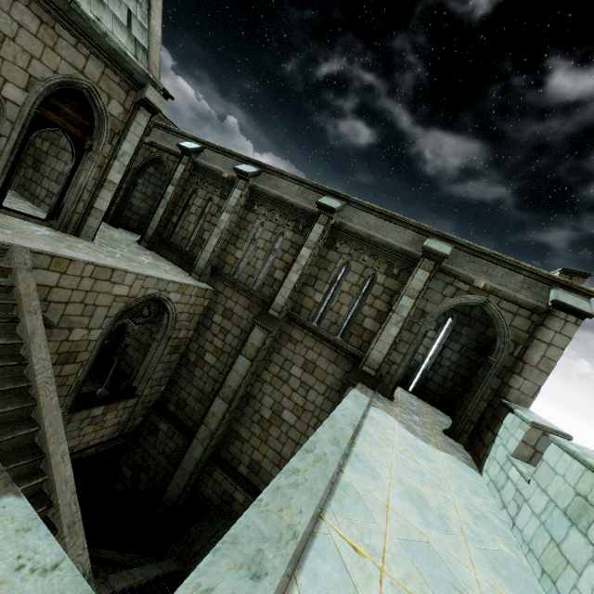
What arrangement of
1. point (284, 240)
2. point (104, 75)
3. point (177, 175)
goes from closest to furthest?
point (104, 75)
point (284, 240)
point (177, 175)

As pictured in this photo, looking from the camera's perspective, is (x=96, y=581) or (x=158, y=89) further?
(x=158, y=89)

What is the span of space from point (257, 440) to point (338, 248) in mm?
7321

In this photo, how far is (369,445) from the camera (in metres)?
5.20

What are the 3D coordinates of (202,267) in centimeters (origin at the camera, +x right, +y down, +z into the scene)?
(-369, -115, 1165)

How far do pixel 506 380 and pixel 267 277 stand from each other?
7.95 m

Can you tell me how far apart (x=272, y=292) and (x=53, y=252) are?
6359 mm

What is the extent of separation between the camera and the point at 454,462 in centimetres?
655

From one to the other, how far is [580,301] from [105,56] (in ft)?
43.8

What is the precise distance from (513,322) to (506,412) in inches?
99.3

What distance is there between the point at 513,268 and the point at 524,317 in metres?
1.40

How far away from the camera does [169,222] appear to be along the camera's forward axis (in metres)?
13.0

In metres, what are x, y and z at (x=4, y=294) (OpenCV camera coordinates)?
(-5.35, -0.04, 5.42)

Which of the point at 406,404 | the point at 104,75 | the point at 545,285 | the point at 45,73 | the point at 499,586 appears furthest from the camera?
the point at 406,404

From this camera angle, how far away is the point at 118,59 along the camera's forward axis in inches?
292

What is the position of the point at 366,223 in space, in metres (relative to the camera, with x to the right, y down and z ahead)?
(2.33, -2.49, 10.01)

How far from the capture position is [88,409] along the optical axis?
9.21 meters

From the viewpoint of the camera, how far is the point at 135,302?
8.70m

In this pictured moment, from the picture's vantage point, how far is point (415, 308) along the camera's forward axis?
9.05 metres

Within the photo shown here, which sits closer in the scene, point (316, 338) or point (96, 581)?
point (96, 581)

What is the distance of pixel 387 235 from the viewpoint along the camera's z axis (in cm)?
970

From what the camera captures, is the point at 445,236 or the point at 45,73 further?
the point at 445,236

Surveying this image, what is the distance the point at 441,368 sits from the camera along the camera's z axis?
11.6m
